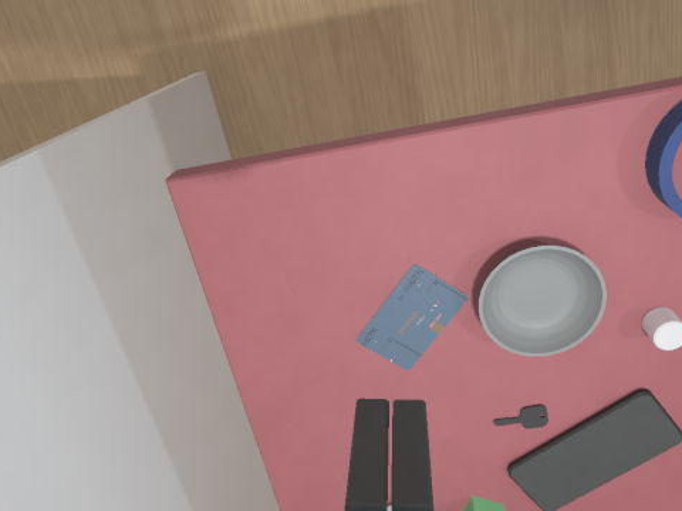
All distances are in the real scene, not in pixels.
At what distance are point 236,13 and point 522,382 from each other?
97.7 cm

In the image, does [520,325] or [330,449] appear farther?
[330,449]

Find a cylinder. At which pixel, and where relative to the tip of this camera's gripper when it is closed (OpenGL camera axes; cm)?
[665, 328], offset (23.3, -0.9, -27.4)

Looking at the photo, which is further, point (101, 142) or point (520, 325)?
point (101, 142)

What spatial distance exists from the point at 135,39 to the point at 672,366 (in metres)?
1.15

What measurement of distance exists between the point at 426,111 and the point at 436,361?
84.8cm

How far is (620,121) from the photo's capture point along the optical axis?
40.6 cm

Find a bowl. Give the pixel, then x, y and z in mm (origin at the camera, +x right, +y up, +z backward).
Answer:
(542, 301), at (159, -36, -463)

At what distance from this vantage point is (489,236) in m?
0.45

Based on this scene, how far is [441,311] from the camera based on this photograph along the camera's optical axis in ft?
1.56

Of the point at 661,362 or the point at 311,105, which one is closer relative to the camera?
the point at 661,362

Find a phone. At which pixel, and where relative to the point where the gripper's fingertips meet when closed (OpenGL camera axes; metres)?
(596, 450), offset (0.211, -0.126, -0.347)

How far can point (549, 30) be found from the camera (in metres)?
1.16

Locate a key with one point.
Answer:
(527, 418)

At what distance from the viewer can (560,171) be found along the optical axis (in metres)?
0.42

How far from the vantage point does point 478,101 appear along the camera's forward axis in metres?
1.23

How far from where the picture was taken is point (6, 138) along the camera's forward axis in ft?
4.39

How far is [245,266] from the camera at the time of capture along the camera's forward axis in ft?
1.55

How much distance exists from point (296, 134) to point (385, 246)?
2.869ft

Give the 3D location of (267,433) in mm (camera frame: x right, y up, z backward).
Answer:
(-65, -160, -542)

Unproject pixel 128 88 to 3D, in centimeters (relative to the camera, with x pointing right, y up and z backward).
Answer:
(-44.0, 34.7, -127.4)

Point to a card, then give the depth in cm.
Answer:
(412,317), 48.1 cm
